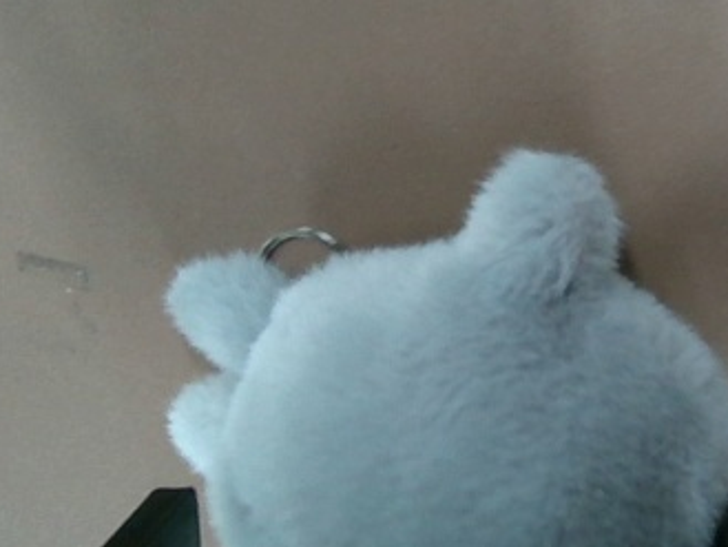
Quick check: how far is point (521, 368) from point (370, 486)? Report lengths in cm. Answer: Approx. 3 centimetres
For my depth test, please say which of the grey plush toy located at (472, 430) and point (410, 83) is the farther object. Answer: Point (410, 83)
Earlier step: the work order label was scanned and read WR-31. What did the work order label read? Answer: WR-31
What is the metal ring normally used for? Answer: It is used to hold keys or attach an item to something.
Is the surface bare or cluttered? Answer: Bare
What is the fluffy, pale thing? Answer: Plushie
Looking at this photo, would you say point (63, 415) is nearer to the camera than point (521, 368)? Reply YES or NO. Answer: NO
